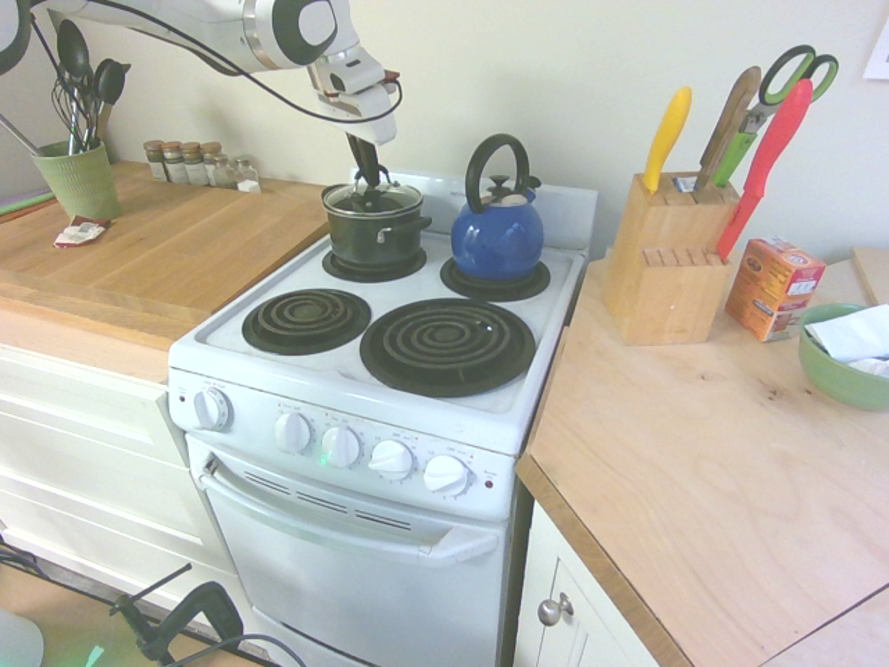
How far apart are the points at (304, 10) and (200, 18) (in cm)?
13.5
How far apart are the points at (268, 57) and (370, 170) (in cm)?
24.7
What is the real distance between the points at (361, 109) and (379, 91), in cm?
3.7
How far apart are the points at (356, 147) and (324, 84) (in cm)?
12.2
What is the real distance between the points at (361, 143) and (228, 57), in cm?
22.0
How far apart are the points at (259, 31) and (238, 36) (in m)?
0.036
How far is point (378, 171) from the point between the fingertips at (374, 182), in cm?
2.5
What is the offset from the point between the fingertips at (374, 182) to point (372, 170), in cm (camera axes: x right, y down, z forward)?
0.1, -1.3, -2.7
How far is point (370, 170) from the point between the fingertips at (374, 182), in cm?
3.3
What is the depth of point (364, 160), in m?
0.879
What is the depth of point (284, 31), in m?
0.647
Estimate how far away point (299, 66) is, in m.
0.691
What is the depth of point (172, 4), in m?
0.631
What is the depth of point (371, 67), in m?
0.750
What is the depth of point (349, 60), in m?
0.758
